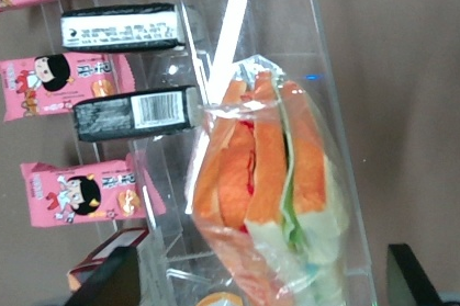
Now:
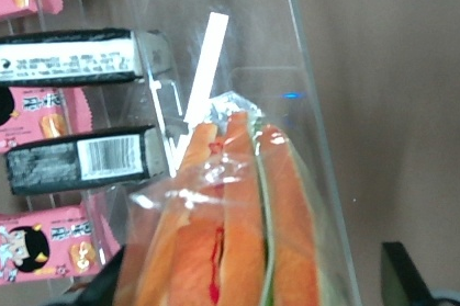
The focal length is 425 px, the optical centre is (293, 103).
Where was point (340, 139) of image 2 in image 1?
[352, 106]
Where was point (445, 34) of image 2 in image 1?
[448, 10]
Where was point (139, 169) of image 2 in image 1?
[182, 119]
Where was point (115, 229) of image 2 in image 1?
[155, 181]
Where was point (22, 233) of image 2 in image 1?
[78, 181]
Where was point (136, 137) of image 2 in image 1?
[179, 93]
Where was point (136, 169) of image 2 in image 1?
[179, 119]
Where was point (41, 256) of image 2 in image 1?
[94, 201]
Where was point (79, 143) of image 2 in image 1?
[132, 98]
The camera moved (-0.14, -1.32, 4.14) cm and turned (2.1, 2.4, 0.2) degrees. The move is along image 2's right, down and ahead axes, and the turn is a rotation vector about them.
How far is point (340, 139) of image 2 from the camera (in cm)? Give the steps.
Match in image 1: (352, 106)
Lens distortion: small
Corrected for the turn = (352, 106) rotated by (-2.1, -2.4, -0.2) degrees = (334, 121)
Shift in y = 121 - 139 = -18 px
Pixels from centre = 121 - 103 = 18 px
Depth = (focal length · move down - pixels from centre · move ahead) / shift = (425 · (-1.32) - 18 · 4.14) / (-18) = (-561 - 74.52) / (-18) = -635.52 / (-18) = 35.3 cm
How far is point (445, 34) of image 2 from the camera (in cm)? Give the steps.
Match in image 1: (448, 10)
Lens distortion: small
Corrected for the turn = (448, 10) rotated by (-2.1, -2.4, -0.2) degrees = (427, 27)
Shift in x = 427 - 445 = -18 px
Pixels from centre = 427 - 293 = 134 px
Depth = (focal length · move right - pixels from centre · move ahead) / shift = (425 · (-0.14) - 134 · 4.14) / (-18) = (-59.5 - 554.76) / (-18) = -614.26 / (-18) = 34.1 cm
